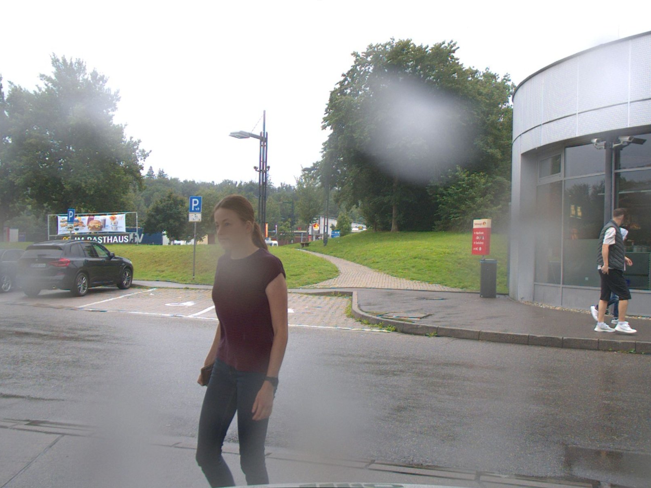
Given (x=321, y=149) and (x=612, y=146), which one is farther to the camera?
(x=321, y=149)

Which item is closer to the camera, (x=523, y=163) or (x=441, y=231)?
(x=523, y=163)

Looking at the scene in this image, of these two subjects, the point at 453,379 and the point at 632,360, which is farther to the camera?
the point at 632,360

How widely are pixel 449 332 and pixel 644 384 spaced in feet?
12.9

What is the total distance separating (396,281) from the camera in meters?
22.5

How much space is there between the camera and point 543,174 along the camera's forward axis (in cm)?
1694

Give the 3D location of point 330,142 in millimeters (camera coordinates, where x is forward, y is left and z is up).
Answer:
(44614, -328, 6574)

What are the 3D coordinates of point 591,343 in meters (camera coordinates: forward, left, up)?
(9.93, -4.00, -1.43)

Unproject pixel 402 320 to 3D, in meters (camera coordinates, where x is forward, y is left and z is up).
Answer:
(12.17, -1.43, -1.34)

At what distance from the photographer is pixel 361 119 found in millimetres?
43620

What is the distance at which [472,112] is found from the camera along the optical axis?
42.1 m

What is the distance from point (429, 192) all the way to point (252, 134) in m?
22.2

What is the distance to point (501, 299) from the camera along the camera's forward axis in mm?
16654

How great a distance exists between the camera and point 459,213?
40.7m

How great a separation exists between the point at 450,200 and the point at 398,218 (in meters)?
5.75

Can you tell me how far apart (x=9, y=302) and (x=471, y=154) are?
3283 centimetres

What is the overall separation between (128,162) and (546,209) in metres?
42.2

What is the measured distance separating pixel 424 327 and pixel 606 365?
3.40 metres

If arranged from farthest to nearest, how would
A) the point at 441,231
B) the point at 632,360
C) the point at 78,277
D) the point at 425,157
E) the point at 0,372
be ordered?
the point at 425,157 > the point at 441,231 > the point at 78,277 > the point at 632,360 > the point at 0,372

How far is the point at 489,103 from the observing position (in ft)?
144

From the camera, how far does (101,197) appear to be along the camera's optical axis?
59.7 m

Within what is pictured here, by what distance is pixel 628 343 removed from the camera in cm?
979

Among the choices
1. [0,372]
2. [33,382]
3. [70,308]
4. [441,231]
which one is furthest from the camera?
[441,231]
